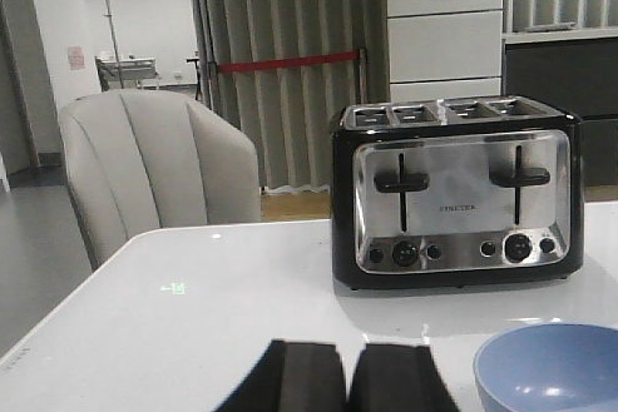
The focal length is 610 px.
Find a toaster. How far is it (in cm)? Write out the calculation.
Position in the image: (456, 193)
Edges: (331, 197), (581, 186)
Apparent span = sqrt((581 - 331)**2 + (197 - 186)**2) = 250 px
True span ~ 25.0 cm
Depth = focal length * true span / apparent span = 610 * 25.0 / 250 = 61.0 cm
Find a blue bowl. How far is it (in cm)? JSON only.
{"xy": [596, 403], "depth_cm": 42.8}
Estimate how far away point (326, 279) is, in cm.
69.8
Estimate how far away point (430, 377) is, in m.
0.10
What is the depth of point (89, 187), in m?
1.42
